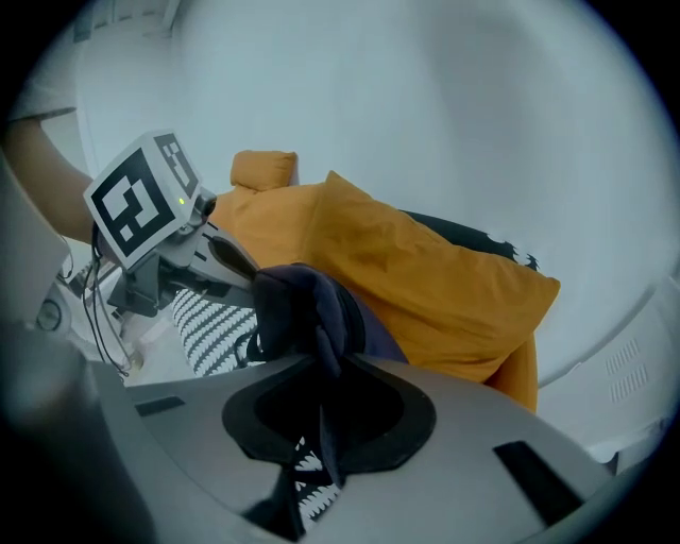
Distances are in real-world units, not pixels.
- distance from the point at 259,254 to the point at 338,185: 14 inches.
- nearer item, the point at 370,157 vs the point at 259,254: The point at 370,157.
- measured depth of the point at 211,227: 6 inches.
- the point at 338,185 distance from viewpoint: 12 inches.
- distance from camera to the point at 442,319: 9 inches.
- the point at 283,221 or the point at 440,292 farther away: The point at 283,221.
